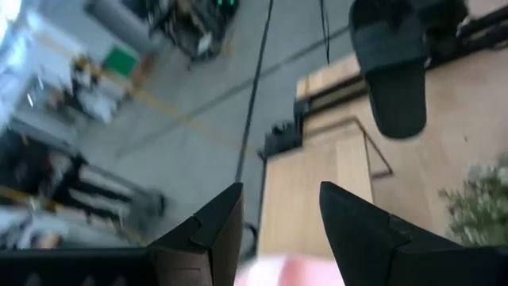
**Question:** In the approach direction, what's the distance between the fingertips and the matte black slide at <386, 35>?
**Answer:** 30.9 cm

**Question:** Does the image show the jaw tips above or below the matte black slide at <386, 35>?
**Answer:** below

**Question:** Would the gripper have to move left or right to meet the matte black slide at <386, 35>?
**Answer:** right

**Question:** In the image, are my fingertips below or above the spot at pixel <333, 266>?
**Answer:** above

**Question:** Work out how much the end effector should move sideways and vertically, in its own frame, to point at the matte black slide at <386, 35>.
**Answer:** right: 18.0 cm and up: 8.0 cm

